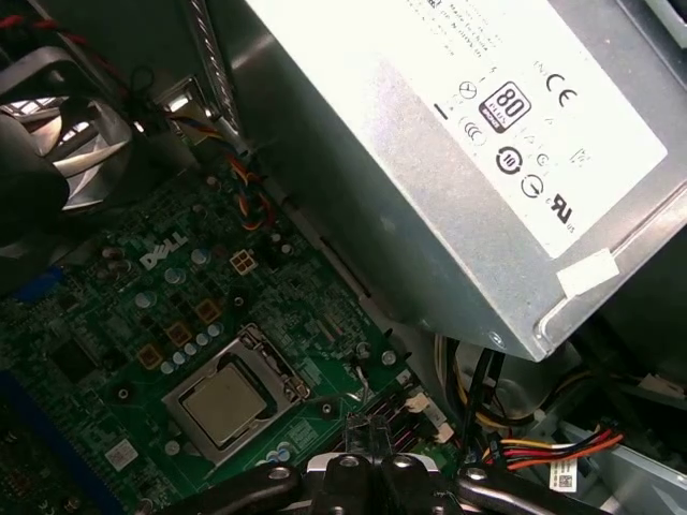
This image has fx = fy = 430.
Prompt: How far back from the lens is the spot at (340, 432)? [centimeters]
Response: About 23.3 cm

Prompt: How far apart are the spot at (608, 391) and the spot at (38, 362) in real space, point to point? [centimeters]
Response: About 27.8 cm

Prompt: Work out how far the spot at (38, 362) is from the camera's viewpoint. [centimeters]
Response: About 21.5 cm

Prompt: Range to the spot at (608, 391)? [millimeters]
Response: About 191 mm

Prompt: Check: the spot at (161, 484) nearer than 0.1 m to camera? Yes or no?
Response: No

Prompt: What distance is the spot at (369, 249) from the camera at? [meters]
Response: About 0.170 m

